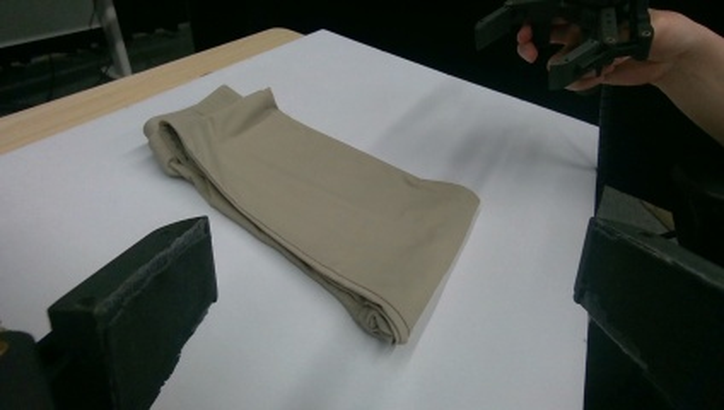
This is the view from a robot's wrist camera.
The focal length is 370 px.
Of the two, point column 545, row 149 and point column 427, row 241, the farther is point column 545, row 149.
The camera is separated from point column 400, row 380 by 24.4cm.
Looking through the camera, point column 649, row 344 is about 6.9cm away.
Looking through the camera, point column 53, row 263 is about 26.6cm away.
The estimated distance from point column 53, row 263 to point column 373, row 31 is 107.3cm.
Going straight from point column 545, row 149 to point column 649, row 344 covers 47.0cm.
